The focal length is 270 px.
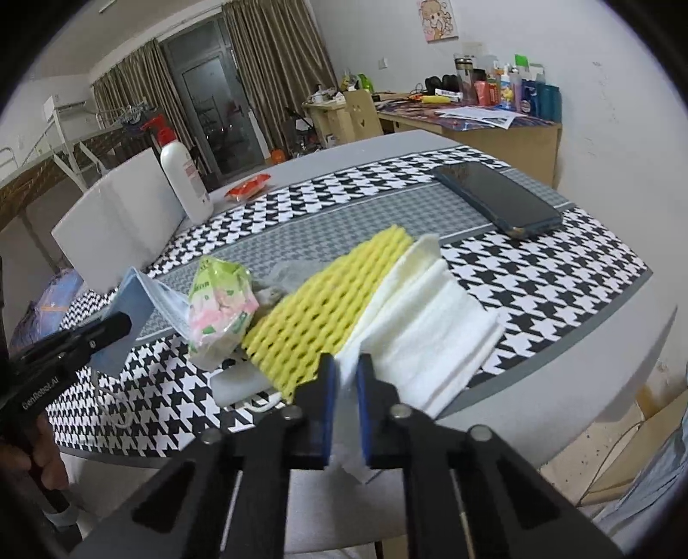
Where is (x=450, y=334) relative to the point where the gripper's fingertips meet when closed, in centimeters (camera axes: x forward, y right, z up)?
(0.2, 5.5, 1.5)

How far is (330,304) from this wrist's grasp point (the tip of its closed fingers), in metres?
0.032

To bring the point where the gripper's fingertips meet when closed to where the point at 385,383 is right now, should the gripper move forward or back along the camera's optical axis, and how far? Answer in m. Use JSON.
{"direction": "back", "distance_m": 0.034}

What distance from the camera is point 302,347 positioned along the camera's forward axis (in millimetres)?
127

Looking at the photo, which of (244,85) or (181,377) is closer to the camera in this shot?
(181,377)

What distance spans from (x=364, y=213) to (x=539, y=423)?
0.240 metres

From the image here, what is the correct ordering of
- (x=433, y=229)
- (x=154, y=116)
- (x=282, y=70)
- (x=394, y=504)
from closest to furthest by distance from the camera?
1. (x=394, y=504)
2. (x=433, y=229)
3. (x=154, y=116)
4. (x=282, y=70)

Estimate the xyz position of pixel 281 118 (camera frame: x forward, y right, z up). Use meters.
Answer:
(2.910, -0.842, 2.339)

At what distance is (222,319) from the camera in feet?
0.412

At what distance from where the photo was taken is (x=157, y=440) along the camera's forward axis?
0.426 ft

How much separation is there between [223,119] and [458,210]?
3.959 metres

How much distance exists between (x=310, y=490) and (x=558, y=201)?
0.352 metres

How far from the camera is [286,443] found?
65mm

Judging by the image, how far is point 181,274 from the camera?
0.273 meters

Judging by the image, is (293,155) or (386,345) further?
(293,155)

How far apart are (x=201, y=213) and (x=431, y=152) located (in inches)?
15.02

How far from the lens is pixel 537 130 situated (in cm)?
55.9

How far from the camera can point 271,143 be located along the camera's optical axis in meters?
3.092

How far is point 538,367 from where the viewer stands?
115 mm

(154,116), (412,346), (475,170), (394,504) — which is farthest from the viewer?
(154,116)

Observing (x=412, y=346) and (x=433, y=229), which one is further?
(x=433, y=229)

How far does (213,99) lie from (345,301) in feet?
13.361

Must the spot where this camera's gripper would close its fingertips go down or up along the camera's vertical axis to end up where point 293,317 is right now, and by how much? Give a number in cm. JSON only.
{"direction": "up", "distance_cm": 2.4}

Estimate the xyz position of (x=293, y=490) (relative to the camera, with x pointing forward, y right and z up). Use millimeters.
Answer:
(102, -25, -98)

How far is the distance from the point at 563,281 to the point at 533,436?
121 millimetres

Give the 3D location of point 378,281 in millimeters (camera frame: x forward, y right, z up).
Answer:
(141, 18, 6)

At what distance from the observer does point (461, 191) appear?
242 millimetres
